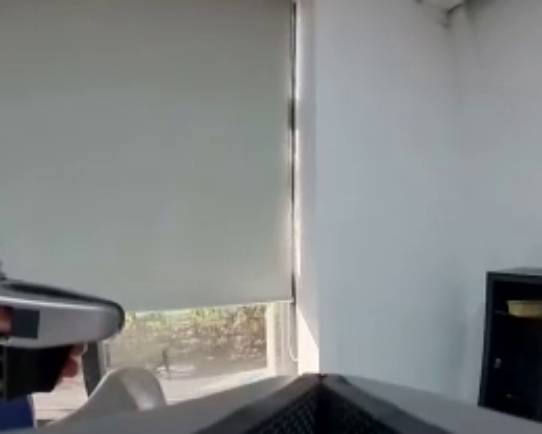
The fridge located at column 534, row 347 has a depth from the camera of 1.0 m.
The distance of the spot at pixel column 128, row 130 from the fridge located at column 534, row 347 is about 2.0 m.
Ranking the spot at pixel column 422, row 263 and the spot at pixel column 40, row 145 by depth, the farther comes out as the spot at pixel column 422, row 263.
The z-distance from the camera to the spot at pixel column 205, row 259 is 1.4 m.
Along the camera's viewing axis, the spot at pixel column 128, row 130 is 1.3 m out.
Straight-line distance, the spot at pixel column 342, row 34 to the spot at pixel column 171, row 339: 1.7 m.
